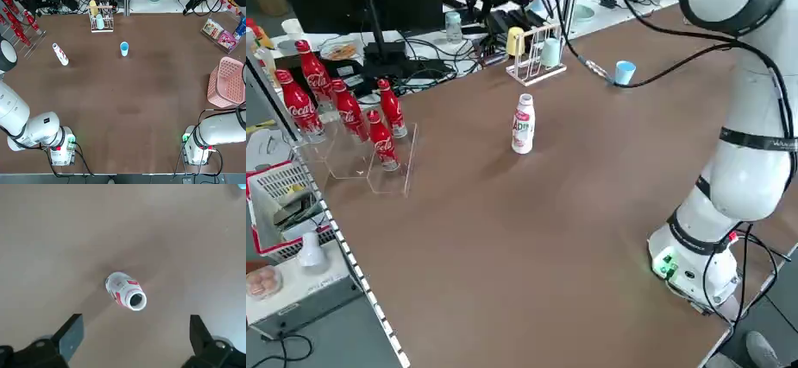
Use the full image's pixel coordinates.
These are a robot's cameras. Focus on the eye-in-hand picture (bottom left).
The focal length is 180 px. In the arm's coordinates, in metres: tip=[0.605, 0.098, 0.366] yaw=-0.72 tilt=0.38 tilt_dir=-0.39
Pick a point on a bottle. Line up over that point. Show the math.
Bottle: at (126, 291)
Where the gripper would land: (99, 275)
Error right in the picture ≈ 0.035 m
Error up in the picture ≈ -0.016 m
Picture right, in the arm's axes = (cos(yaw), sin(yaw)) = (cos(-0.72), sin(-0.72)) = (0.752, -0.659)
Picture up, in the arm's axes = (-sin(yaw), cos(yaw)) = (0.659, 0.752)
Move = error right × picture right + error up × picture up = 0.035 × (0.752, -0.659) + (-0.016) × (0.659, 0.752) = (0.016, -0.035) m
New position = tip + move = (0.605, 0.098) + (0.016, -0.035) = (0.621, 0.063) m
Distance to move = √(0.016² + (-0.035)²) = 0.038 m
Lined up to begin with (within 0.02 m)? 0.038 ≥ 0.02, so no
